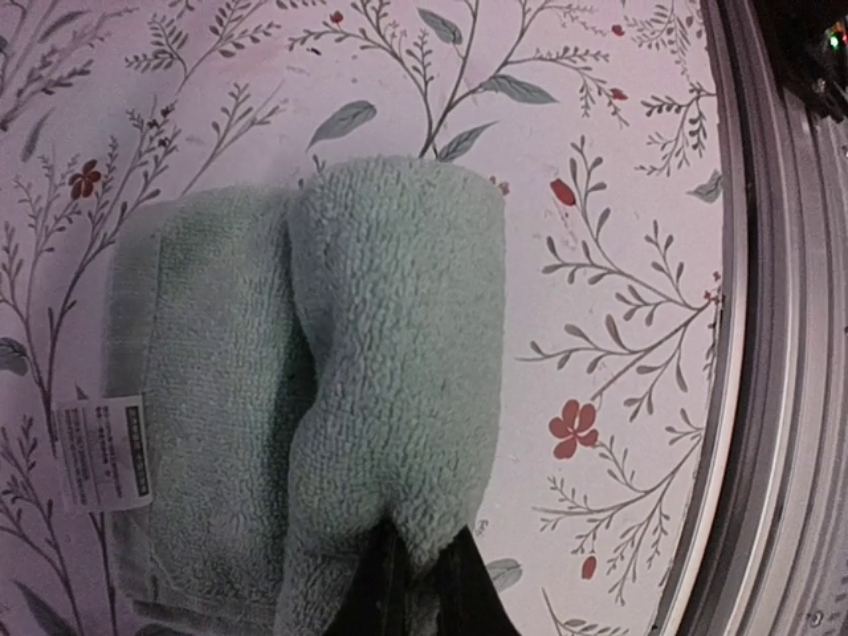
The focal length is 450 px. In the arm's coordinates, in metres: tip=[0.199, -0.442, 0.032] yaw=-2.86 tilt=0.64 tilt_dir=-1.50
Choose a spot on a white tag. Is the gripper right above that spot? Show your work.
White tag: at (104, 471)
Spot straight below the gripper: (421, 540)
Offset right in the picture: about -0.090 m
Offset up in the picture: about 0.007 m
Picture right, in the arm's axes = (cos(yaw), sin(yaw)) = (cos(-2.86), sin(-2.86)) = (-0.961, -0.278)
Picture up, in the arm's axes = (-sin(yaw), cos(yaw)) = (0.278, -0.961)
Move = offset right * picture right + offset up * picture up = -0.090 * (-0.961, -0.278) + 0.007 * (0.278, -0.961) = (0.088, 0.018) m
New position = tip + move = (0.199, -0.442) + (0.088, 0.018) = (0.287, -0.424) m
Length of the move = sqrt(0.088^2 + 0.018^2) = 0.090 m
Lined up (within 0.02 m)? 0.090 >= 0.02, so no
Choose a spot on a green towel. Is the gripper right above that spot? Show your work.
Green towel: at (204, 338)
Spot straight below the gripper: (421, 540)
Offset right in the picture: about -0.056 m
Offset up in the picture: about 0.047 m
Picture right, in the arm's axes = (cos(yaw), sin(yaw)) = (cos(-2.86), sin(-2.86)) = (-0.961, -0.278)
Picture up, in the arm's axes = (-sin(yaw), cos(yaw)) = (0.278, -0.961)
Move = offset right * picture right + offset up * picture up = -0.056 * (-0.961, -0.278) + 0.047 * (0.278, -0.961) = (0.067, -0.030) m
New position = tip + move = (0.199, -0.442) + (0.067, -0.030) = (0.266, -0.472) m
Length of the move = sqrt(0.067^2 + (-0.030)^2) = 0.073 m
Lined up (within 0.02 m)? 0.073 >= 0.02, so no
